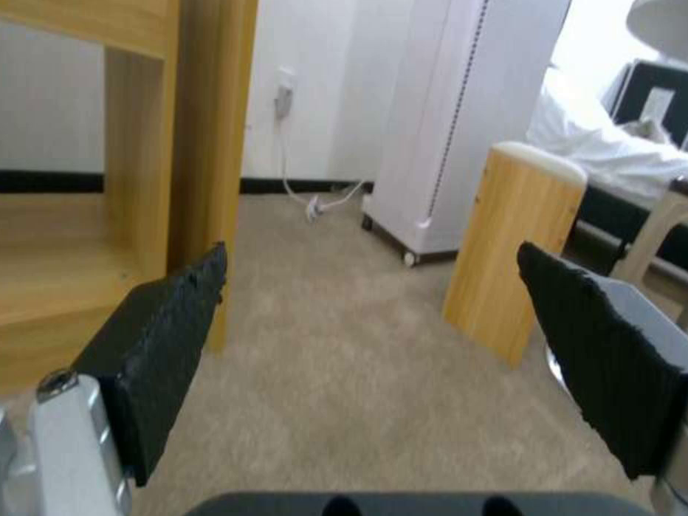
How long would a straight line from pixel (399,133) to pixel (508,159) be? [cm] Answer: roughly 46.8cm
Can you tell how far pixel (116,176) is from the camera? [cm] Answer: Pixel (116,176) sits about 78.3cm away.
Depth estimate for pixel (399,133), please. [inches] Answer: Its depth is about 51.2in.
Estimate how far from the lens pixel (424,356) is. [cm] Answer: Around 90.8cm.
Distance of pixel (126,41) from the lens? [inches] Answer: Looks like 19.4in.
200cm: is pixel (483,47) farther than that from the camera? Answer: Nope.
